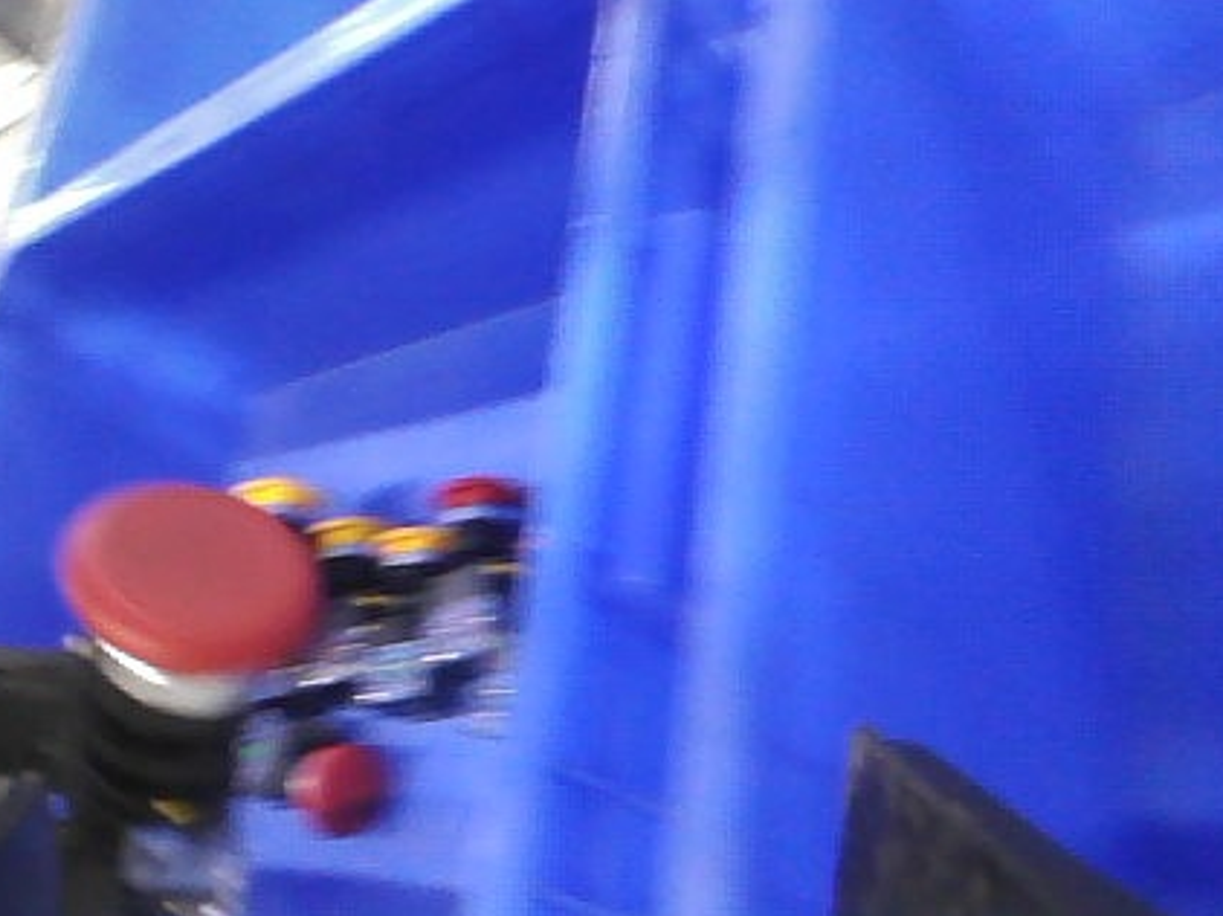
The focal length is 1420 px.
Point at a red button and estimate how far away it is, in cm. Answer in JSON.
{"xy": [178, 572], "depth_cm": 21.0}
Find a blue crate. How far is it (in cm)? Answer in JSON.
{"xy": [1027, 514], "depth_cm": 35.7}
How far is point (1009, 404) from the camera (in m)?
0.362
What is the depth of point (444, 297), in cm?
64.4
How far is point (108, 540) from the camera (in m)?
0.212
